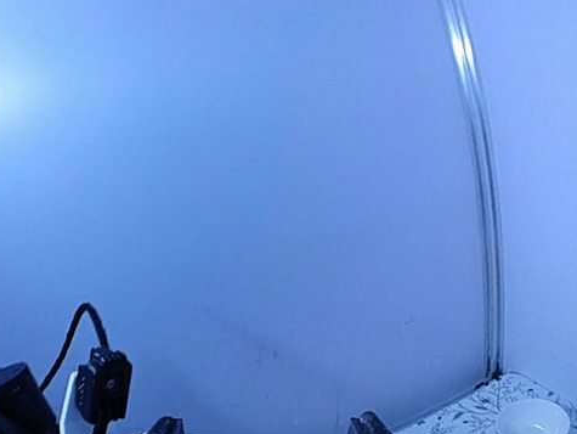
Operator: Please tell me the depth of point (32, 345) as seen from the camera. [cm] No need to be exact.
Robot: 52 centimeters, roughly.
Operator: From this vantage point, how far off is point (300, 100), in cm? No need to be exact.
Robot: The depth is 60 centimeters.
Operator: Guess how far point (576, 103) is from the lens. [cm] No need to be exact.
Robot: 48 centimeters.
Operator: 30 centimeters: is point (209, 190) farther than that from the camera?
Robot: yep
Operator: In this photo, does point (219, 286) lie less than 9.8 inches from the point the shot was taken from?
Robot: nope
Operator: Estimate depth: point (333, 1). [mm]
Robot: 594 millimeters, roughly.
